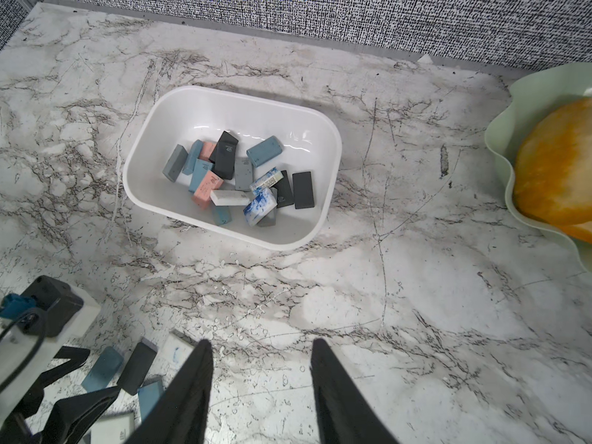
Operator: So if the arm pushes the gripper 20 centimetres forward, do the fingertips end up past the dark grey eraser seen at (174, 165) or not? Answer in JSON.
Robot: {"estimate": false}
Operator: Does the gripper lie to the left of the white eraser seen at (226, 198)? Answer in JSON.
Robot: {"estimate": false}
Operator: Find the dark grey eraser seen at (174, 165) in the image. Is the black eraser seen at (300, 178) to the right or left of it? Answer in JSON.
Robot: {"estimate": "right"}
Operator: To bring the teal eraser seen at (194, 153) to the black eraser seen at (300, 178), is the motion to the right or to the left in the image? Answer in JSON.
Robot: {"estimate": "right"}
